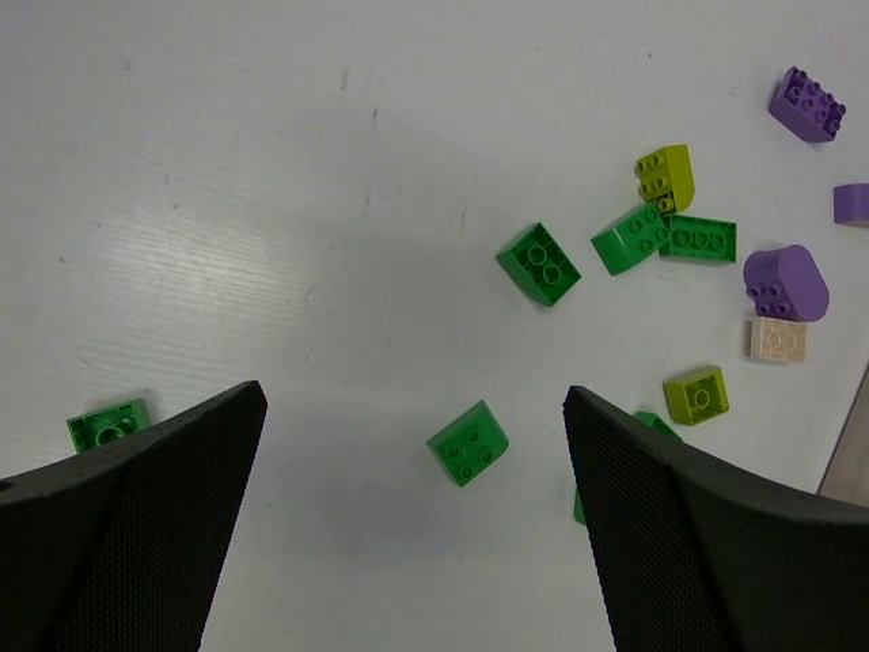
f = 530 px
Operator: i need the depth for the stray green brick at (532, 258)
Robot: 35.2 cm
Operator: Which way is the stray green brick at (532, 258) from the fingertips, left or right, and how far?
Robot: right by 7.0 cm
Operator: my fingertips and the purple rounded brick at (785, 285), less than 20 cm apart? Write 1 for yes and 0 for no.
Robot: 0
